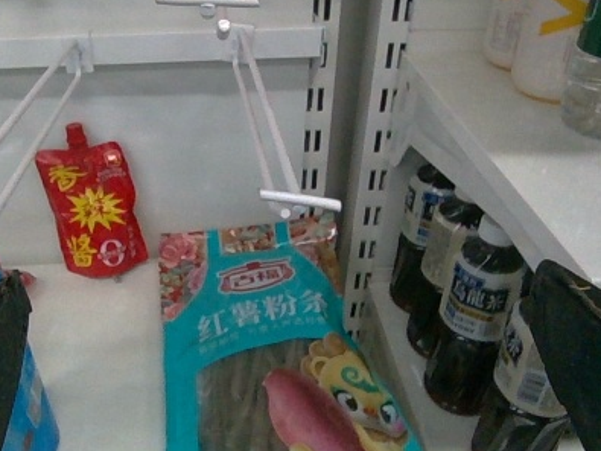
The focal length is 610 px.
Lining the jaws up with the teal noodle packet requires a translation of 5.1 centimeters to the right and 32.8 centimeters down.
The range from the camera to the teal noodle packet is 49.3 centimeters.
